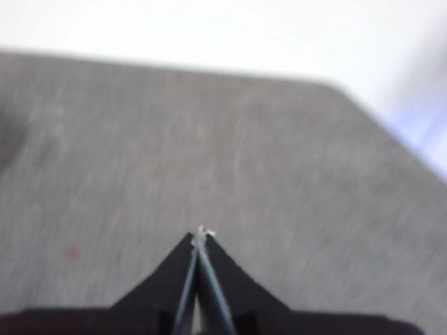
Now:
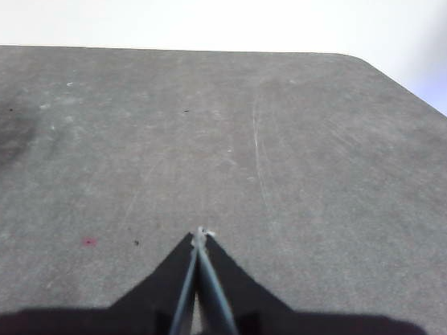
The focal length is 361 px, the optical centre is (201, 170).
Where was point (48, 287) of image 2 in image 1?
[33, 294]
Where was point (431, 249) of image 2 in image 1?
[391, 274]
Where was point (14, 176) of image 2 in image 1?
[2, 184]
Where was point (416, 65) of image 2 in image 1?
[390, 97]
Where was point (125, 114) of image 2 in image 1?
[113, 128]
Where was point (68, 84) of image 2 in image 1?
[58, 95]
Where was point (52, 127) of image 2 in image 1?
[41, 137]
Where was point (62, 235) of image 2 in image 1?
[48, 245]
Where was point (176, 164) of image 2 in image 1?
[160, 180]
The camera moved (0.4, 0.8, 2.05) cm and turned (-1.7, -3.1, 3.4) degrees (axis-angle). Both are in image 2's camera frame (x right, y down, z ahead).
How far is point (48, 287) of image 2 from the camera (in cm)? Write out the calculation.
Match in image 1: (33, 294)
Lens distortion: small
Corrected for the turn = (33, 294) rotated by (1.7, 3.1, -3.4) degrees = (65, 288)
Shift in x = 65 - 48 = 17 px
Pixels from centre = 65 - 201 = -136 px
Depth = (focal length · move right - pixels from centre · move ahead) / shift = (361 · 0.4 - (-136) · 2.05) / 17 = (144.4 - (-278.8)) / 17 = 423.2 / 17 = 24.9 cm
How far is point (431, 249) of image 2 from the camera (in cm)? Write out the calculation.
Match in image 1: (391, 274)
Lens distortion: small
Corrected for the turn = (391, 274) rotated by (1.7, 3.1, -3.4) degrees = (421, 253)
Shift in x = 421 - 431 = -10 px
Pixels from centre = 421 - 201 = 220 px
Depth = (focal length · move right - pixels from centre · move ahead) / shift = (361 · 0.4 - 220 · 2.05) / (-10) = (144.4 - 451) / (-10) = -306.6 / (-10) = 30.7 cm
